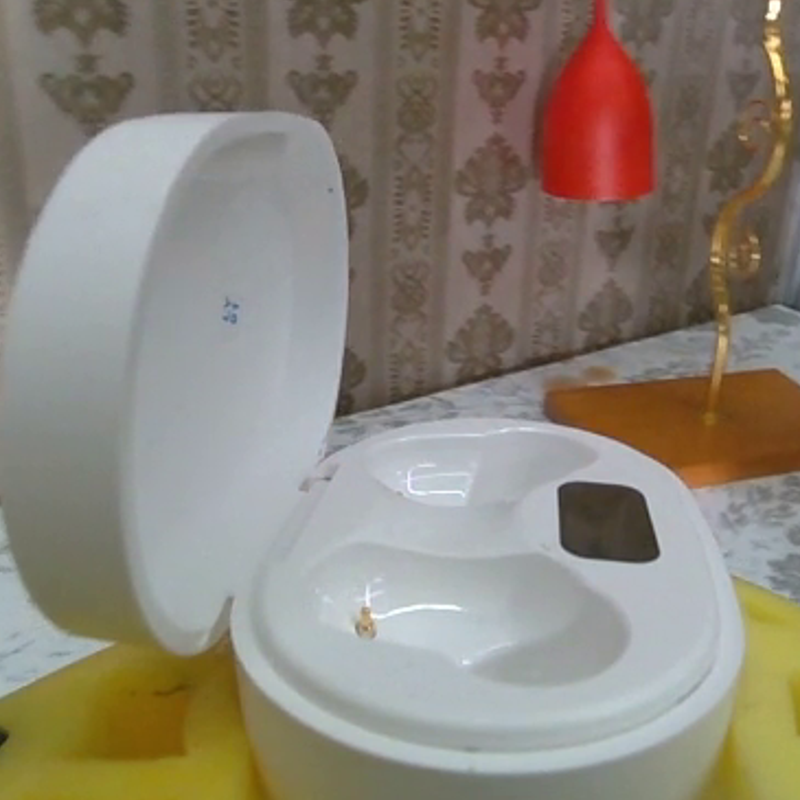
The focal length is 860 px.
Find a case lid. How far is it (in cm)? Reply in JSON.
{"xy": [178, 303], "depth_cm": 6.9}
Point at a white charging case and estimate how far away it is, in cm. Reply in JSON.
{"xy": [481, 614], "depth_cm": 6.2}
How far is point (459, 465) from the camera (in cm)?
8.6
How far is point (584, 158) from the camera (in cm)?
59.2
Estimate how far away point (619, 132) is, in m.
0.587
